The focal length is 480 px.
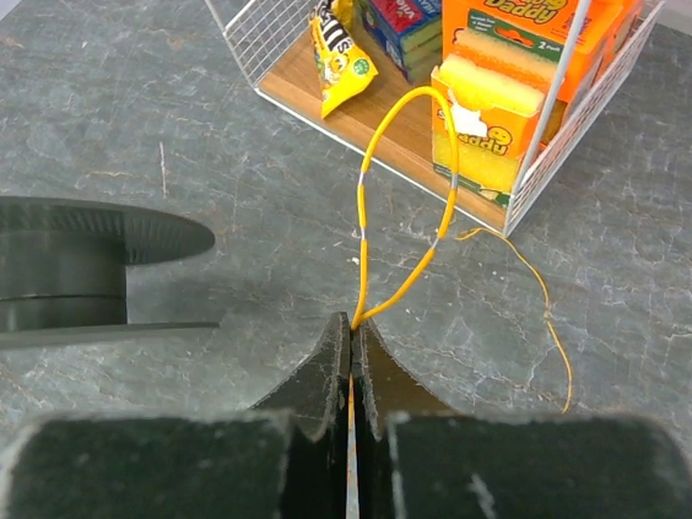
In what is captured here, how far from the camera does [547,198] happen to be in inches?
15.89

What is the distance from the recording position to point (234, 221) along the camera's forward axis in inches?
18.05

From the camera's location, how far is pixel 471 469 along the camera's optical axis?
3.1cm

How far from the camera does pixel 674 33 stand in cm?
43.3

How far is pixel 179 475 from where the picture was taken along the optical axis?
1.23 inches

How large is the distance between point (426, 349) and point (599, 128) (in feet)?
0.81

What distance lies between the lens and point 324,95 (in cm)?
45.5

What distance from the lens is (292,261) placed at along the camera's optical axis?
0.43 metres

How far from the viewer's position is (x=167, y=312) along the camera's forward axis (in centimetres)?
44.0

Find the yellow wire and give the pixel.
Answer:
(439, 156)

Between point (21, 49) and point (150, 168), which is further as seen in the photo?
point (21, 49)

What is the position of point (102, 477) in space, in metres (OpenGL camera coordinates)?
(-0.016, -0.014, -0.031)

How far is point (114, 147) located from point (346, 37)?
0.28 meters

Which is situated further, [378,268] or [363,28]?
[363,28]

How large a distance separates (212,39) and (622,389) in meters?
0.54

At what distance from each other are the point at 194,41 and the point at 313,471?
1.970 ft

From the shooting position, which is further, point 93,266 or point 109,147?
point 109,147

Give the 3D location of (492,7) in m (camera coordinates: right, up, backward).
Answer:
(0.093, 0.159, -0.301)
